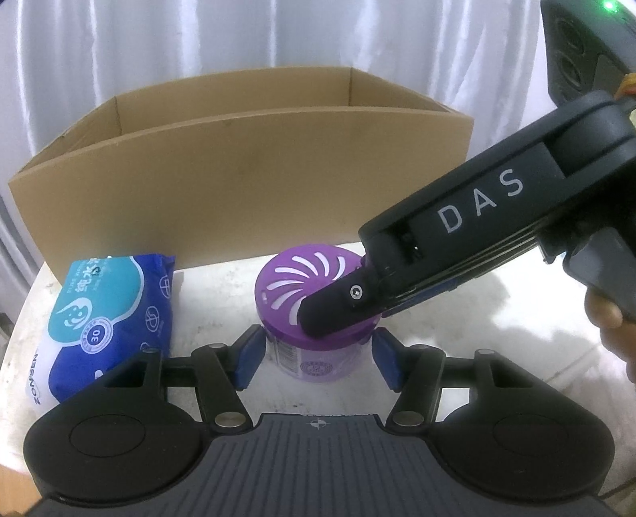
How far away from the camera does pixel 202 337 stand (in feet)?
0.637

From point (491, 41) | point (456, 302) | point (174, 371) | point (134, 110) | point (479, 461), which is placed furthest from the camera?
point (491, 41)

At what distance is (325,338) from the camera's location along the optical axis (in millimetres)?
111

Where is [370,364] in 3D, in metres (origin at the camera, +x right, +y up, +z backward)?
(0.034, -0.068, -0.185)

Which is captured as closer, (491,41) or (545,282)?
(545,282)

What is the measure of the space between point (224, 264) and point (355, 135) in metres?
0.146

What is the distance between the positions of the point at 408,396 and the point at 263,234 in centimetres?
18.8

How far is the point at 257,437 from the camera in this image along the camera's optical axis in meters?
0.056

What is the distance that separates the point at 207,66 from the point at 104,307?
1.479 feet

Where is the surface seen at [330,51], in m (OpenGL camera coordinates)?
(0.022, 0.366, -0.447)

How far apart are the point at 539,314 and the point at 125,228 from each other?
34.7 cm

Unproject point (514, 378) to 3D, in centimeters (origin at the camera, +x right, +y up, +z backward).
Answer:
(5.7, -3.5, -7.0)

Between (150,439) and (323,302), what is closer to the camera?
(150,439)

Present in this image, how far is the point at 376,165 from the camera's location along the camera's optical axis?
21.4cm

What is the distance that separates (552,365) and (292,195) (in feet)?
0.806

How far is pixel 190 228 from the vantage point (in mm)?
212

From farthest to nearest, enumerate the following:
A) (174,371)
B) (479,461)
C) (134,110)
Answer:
(134,110) → (174,371) → (479,461)

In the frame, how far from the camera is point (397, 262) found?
2.71 inches

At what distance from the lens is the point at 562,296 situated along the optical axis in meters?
0.231

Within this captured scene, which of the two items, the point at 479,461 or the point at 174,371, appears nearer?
the point at 479,461

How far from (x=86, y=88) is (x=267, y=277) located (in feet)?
2.048

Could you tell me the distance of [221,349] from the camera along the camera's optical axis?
0.101 meters

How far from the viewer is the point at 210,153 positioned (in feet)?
0.561
